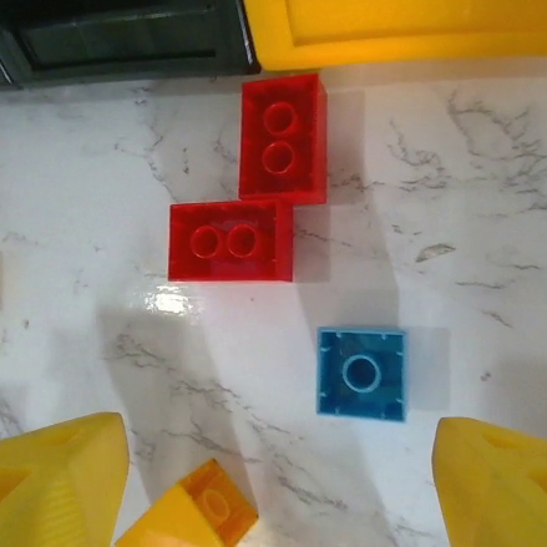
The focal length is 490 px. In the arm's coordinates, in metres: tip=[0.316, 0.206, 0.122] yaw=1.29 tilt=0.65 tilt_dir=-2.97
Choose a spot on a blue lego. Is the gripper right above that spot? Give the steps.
Blue lego: at (360, 373)
Where the gripper would land: (359, 387)
Offset right in the image ~ 0.000 m
Offset up in the image ~ 0.004 m
Image right, in the arm's axes = (cos(yaw), sin(yaw)) = (cos(1.29), sin(1.29)) = (0.277, 0.961)
Image up, in the arm's axes = (-sin(yaw), cos(yaw)) = (-0.961, 0.277)
Move = offset right * image right + offset up * image up = 0.000 * (0.277, 0.961) + 0.004 * (-0.961, 0.277) = (-0.004, 0.001) m
Goal = tip + move = (0.316, 0.206) + (-0.004, 0.001) = (0.312, 0.207) m
Distance to move = sqrt((-0.004)**2 + 0.001**2) = 0.004 m
Lined up (within 0.02 m)? 0.004 < 0.02, so yes
